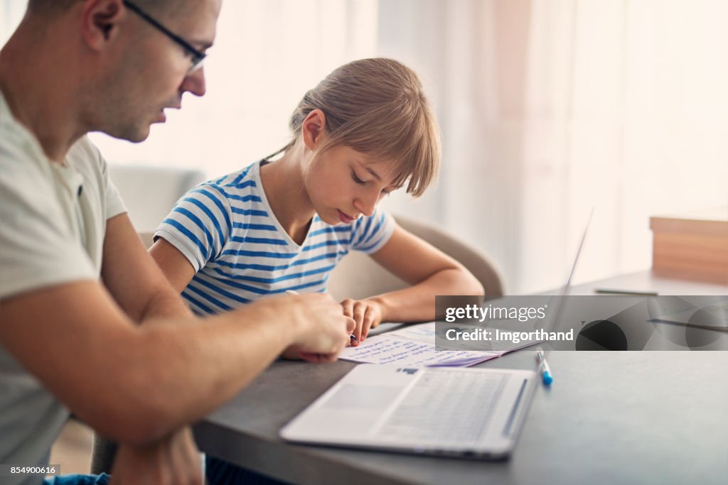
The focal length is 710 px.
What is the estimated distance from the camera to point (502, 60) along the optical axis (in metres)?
3.24

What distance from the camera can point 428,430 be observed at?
2.43 feet

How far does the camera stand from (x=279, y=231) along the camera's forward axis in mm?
1421

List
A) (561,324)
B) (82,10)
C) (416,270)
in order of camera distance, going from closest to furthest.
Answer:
(82,10) < (561,324) < (416,270)

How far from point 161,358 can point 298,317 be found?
217 mm

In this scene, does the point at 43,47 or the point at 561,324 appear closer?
the point at 43,47

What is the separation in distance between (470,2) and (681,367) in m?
2.56

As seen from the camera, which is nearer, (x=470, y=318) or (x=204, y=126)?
(x=470, y=318)

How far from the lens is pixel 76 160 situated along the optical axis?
95 centimetres

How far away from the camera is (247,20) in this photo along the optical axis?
8.90 feet

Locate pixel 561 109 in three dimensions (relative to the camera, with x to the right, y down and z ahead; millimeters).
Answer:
(880, -596, 3150)

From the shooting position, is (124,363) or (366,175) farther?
(366,175)

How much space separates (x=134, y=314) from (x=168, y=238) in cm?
31

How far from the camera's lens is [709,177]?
281 cm

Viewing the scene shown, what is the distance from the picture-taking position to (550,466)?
68 cm

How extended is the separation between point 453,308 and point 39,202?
98 centimetres

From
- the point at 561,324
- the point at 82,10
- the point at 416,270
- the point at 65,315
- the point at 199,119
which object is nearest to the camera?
the point at 65,315

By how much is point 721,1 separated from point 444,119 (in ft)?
4.00

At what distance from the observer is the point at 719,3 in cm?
267

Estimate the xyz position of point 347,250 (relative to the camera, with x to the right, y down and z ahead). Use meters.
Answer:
(-0.04, 0.02, 1.64)

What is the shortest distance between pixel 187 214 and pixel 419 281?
1.95 ft

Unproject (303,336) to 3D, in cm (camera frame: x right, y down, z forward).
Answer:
(-7, 11, 84)

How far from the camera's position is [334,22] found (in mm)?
2920
